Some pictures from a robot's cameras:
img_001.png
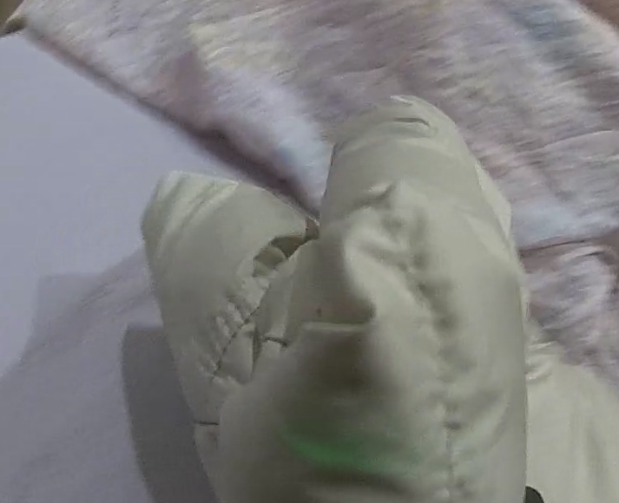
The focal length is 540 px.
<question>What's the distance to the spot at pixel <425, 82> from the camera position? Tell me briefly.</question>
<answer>371 millimetres from the camera.</answer>
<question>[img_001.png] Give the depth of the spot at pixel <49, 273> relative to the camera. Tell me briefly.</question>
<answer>251 millimetres, roughly.</answer>
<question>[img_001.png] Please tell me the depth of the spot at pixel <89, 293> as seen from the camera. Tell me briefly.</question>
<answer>Roughly 257 millimetres.</answer>
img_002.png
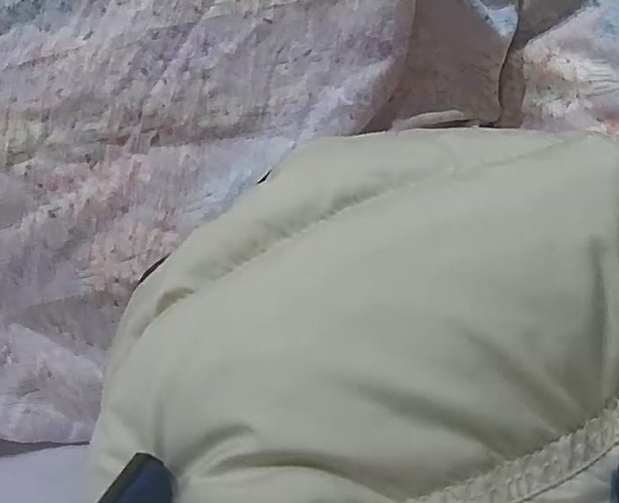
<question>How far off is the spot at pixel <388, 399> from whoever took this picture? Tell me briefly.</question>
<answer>Estimated at 97 millimetres.</answer>
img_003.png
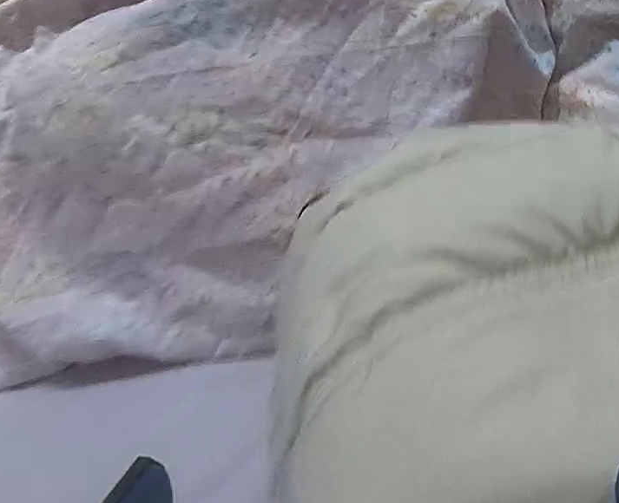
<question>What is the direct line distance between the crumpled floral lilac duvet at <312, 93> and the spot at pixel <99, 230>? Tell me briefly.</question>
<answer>Straight line: 169 millimetres.</answer>
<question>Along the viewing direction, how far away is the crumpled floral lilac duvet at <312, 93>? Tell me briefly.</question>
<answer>The depth is 324 millimetres.</answer>
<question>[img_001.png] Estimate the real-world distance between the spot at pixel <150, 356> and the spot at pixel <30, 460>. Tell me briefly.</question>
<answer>Looks like 83 millimetres.</answer>
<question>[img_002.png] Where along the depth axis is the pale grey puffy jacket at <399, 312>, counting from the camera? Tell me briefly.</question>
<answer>It's roughly 104 millimetres from the lens.</answer>
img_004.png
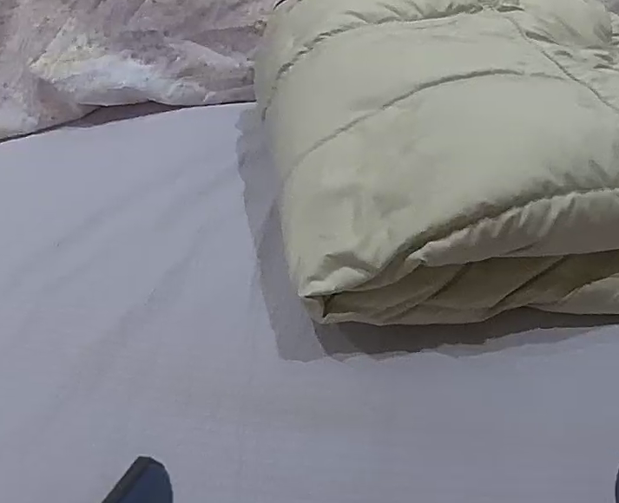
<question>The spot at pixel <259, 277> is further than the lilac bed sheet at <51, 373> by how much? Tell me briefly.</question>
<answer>47 millimetres behind.</answer>
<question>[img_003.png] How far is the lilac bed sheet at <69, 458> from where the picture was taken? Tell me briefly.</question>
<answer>That's 296 millimetres.</answer>
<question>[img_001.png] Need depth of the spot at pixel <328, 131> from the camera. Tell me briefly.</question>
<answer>It's roughly 392 millimetres from the lens.</answer>
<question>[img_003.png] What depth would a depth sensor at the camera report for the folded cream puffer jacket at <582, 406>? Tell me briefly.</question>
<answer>Roughly 115 millimetres from the viewpoint.</answer>
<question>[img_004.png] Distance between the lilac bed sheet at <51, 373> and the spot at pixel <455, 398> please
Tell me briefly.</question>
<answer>Roughly 238 millimetres.</answer>
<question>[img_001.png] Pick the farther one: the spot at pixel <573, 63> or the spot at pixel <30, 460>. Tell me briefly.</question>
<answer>Farther: the spot at pixel <573, 63></answer>
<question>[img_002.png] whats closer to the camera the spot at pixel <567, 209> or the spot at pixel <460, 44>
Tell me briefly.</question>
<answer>Should be the spot at pixel <567, 209>.</answer>
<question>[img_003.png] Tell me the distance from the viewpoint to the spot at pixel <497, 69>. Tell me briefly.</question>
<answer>Its depth is about 321 millimetres.</answer>
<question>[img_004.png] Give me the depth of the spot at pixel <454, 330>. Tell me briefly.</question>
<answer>302 millimetres, roughly.</answer>
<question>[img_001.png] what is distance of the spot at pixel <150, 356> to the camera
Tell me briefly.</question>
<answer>About 253 millimetres.</answer>
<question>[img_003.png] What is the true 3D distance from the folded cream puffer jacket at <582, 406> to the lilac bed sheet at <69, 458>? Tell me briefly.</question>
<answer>About 300 millimetres apart.</answer>
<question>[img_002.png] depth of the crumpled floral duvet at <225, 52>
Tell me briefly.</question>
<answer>The depth is 221 millimetres.</answer>
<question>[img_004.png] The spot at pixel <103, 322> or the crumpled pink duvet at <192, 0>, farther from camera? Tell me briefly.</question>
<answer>The crumpled pink duvet at <192, 0> is deeper.</answer>
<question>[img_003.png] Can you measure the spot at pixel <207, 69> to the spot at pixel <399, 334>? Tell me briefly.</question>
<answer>About 239 millimetres, straight-line.</answer>
